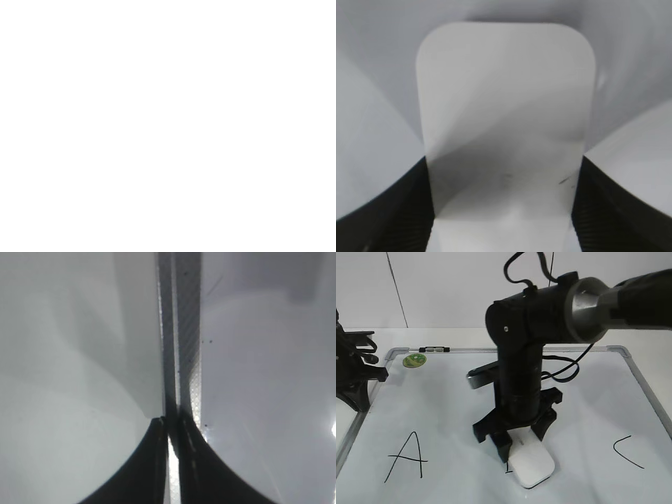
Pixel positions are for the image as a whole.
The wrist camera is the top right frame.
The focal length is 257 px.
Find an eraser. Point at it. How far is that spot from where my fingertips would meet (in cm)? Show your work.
Where the fingertips would meet: pixel (502, 170), depth: about 12.1 cm
Eraser: pixel (504, 104), depth: about 8.9 cm
Ahead = object depth - fingertip depth = 8.9 - 12.1 = -3.2 cm
Right of the fingertips: about 0.1 cm
Down from the fingertips: about -2.9 cm
Distance = sqrt(ahead^2 + right^2 + down^2) = sqrt((-3.2)^2 + 0.1^2 + (-2.9)^2) = 4.3 cm
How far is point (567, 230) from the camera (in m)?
0.116
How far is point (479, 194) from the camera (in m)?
0.105
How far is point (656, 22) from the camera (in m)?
0.098
